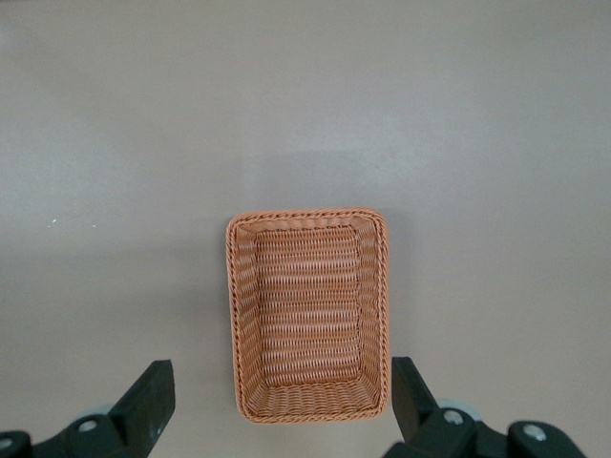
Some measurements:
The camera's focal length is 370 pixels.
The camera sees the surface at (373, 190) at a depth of 61.0 centimetres.
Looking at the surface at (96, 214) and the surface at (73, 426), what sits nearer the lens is the surface at (73, 426).
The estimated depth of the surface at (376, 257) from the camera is 56.7 centimetres.
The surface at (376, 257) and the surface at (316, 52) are 33.9 centimetres apart.
